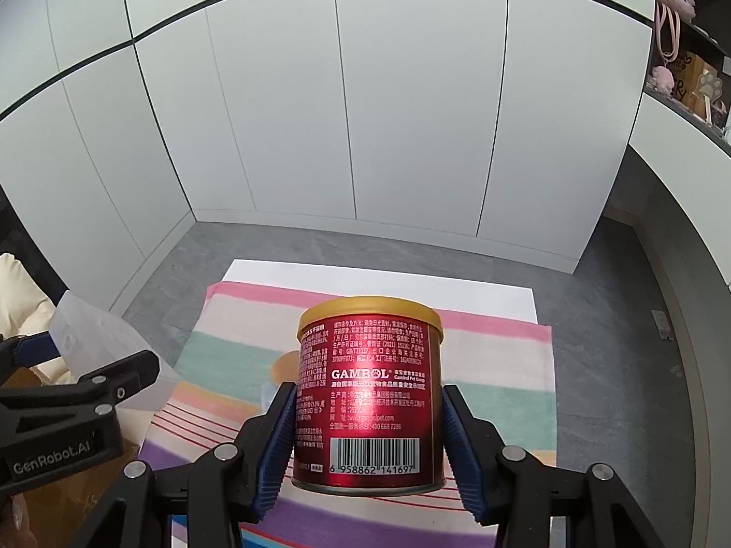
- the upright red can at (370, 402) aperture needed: 45 mm.
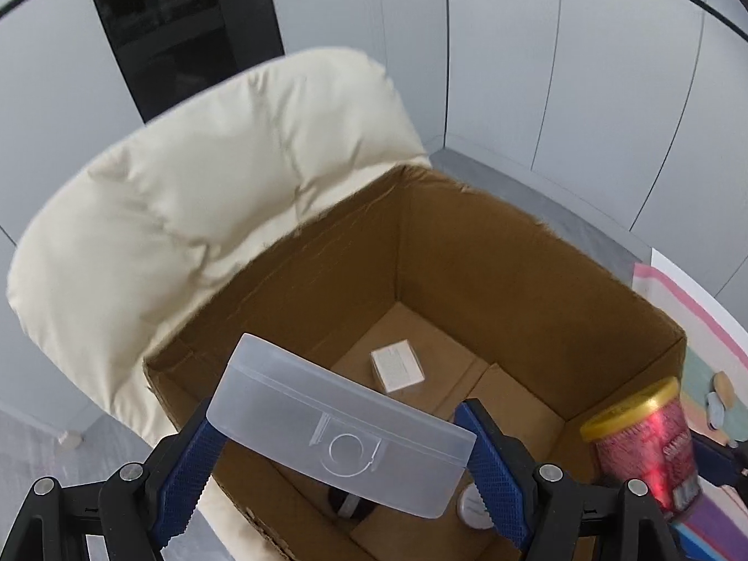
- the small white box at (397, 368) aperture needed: 46 mm.
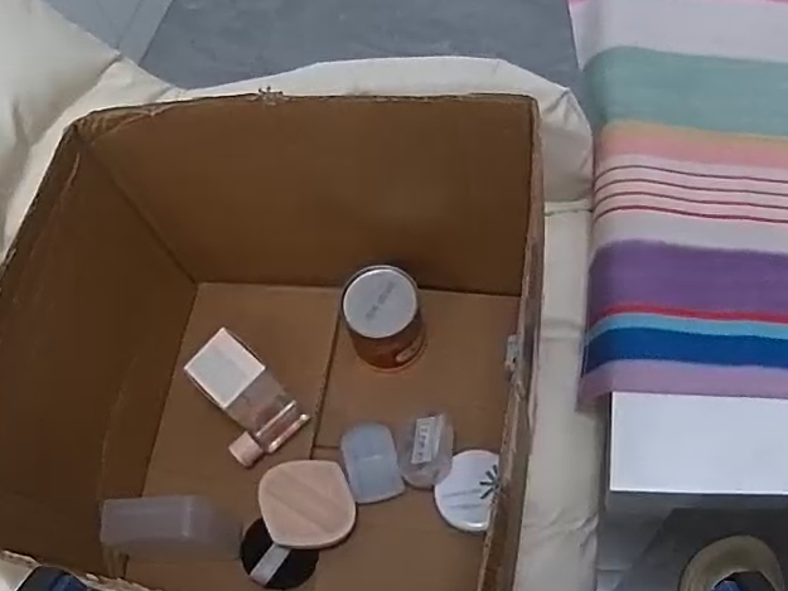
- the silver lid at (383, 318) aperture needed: 52 mm.
